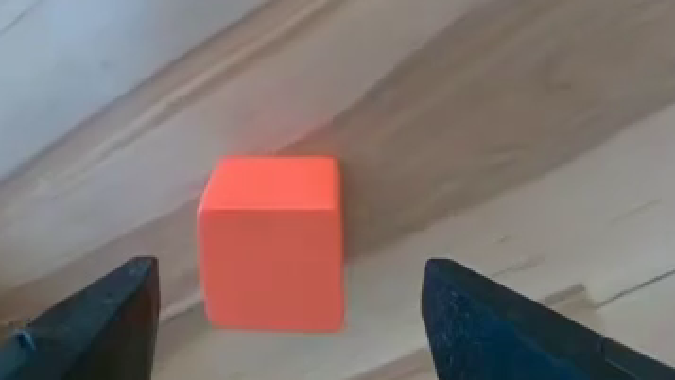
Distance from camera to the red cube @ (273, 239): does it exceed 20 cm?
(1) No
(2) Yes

(1) No

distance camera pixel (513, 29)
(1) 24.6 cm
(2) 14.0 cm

(2) 14.0 cm

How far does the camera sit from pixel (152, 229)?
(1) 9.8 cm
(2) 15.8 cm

(2) 15.8 cm

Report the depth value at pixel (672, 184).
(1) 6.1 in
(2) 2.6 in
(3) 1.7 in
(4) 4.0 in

(1) 6.1 in

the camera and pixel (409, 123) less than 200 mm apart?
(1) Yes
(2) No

(1) Yes

